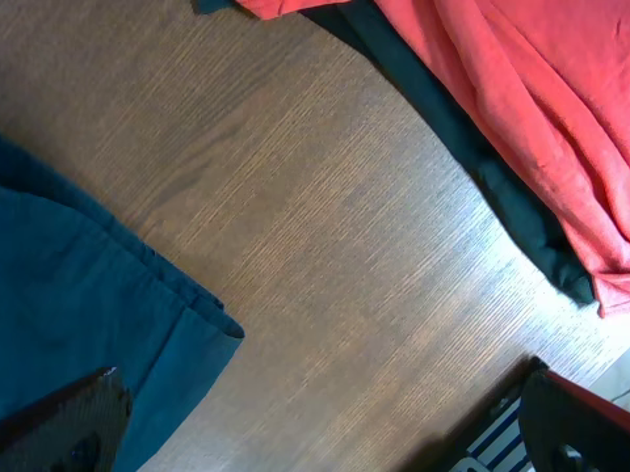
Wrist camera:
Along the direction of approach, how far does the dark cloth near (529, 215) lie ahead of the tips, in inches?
about 10 inches
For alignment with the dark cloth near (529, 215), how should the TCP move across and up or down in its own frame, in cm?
17 centimetres to the right, 6 centimetres down
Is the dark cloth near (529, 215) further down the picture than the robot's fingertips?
no
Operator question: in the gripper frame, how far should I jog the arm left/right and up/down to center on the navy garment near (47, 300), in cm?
22 centimetres to the left, 12 centimetres down
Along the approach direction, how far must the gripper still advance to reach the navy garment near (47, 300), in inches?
about 8 inches
